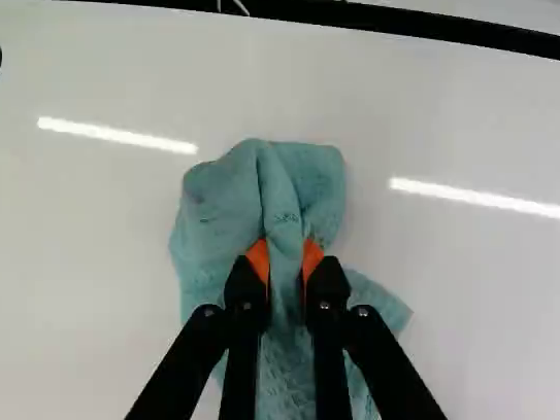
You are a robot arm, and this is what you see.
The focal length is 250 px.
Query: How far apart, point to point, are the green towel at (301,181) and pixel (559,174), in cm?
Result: Just about 24.6 cm.
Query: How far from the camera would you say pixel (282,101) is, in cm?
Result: Roughly 23.6 cm from the viewpoint.
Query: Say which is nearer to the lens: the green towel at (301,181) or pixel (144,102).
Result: the green towel at (301,181)
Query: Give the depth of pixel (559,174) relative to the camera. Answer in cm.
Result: Its depth is about 21.8 cm.
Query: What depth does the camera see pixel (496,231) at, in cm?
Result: It's 21.1 cm away.
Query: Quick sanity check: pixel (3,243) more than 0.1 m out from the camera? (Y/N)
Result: Y
